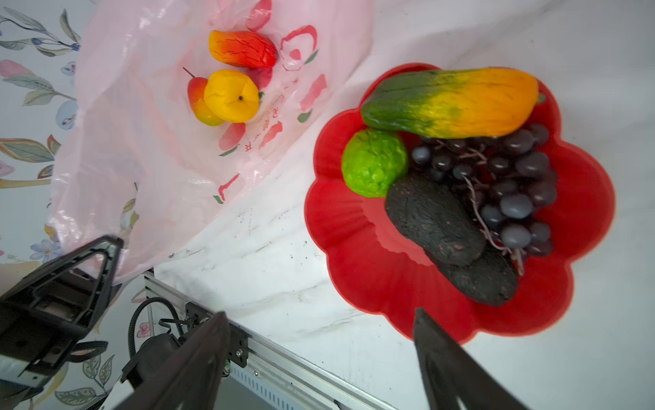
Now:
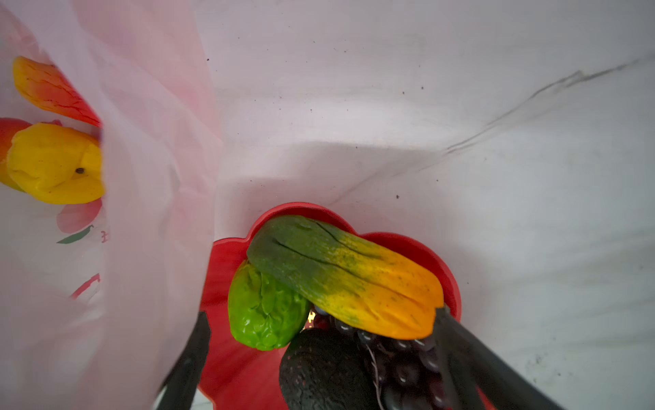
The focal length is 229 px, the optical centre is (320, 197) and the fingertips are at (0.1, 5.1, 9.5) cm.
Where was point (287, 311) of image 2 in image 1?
[391, 155]
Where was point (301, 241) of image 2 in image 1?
[405, 81]
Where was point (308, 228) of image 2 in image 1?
[411, 74]
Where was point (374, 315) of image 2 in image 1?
[472, 100]
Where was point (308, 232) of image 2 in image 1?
[412, 75]
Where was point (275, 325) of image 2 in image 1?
[383, 161]
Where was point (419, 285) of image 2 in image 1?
[513, 76]
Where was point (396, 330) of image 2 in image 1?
[492, 111]
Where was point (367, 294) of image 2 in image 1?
[465, 89]
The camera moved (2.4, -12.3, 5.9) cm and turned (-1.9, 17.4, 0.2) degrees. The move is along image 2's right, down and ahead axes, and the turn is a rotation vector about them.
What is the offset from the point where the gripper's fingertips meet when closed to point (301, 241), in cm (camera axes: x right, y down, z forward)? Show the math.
In image 1: (405, 81)
Lens distortion: small, but non-square pixels can throw off triangulation
Depth ≈ 14.4 cm
Right of the camera ≈ -1.2 cm
Down from the camera ≈ 2.6 cm
Offset = (right, down, depth) - fingertips = (-1.2, 2.6, 14.4) - (0.1, 5.1, 9.5) = (-1.3, -2.5, 4.9) cm
Between the fingers? no
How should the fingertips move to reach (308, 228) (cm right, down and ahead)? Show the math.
In image 1: (411, 74)
Lens distortion: small, but non-square pixels can throw off triangulation
Depth ≈ 14.8 cm
Right of the camera = (x - centre x) · depth / focal length = (308 - 320) · 14.8 / 229 = -0.8 cm
Down from the camera = (y - centre y) · depth / focal length = (228 - 197) · 14.8 / 229 = 2.0 cm
Offset = (right, down, depth) - fingertips = (-0.8, 2.0, 14.8) - (0.1, 5.1, 9.5) = (-0.9, -3.1, 5.3) cm
Between the fingers? no
